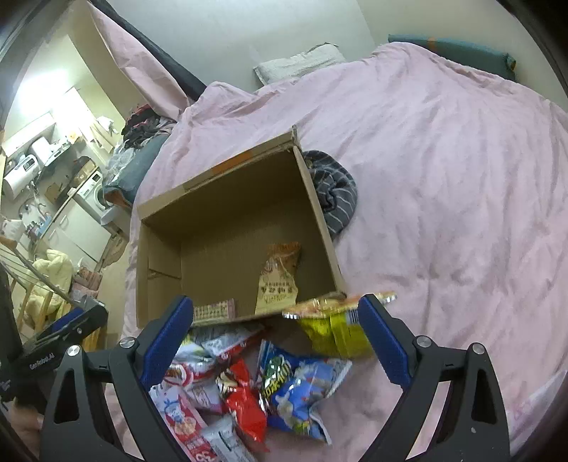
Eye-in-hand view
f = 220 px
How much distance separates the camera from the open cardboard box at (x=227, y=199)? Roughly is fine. 32 cm, roughly.
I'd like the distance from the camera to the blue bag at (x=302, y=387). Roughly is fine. Roughly 17 cm.
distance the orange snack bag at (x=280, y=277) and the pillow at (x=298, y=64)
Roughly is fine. 150 cm
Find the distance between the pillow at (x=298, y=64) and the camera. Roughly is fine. 114 cm, roughly.
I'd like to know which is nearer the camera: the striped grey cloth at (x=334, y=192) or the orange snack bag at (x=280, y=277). The orange snack bag, I think.
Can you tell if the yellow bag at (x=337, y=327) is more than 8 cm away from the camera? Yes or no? yes
